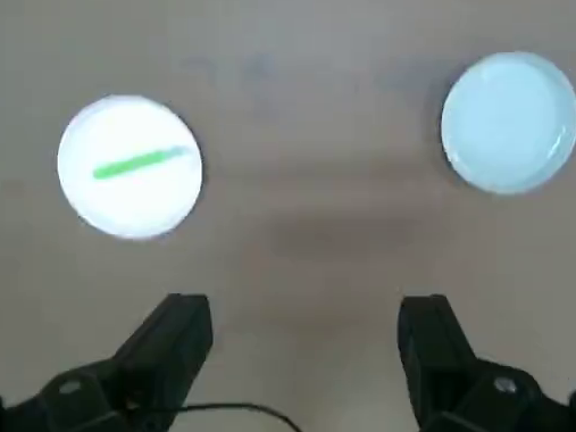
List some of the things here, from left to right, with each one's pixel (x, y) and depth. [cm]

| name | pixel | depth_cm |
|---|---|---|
| green marker | [113, 169] | 57.1 |
| white plate | [128, 166] | 57.2 |

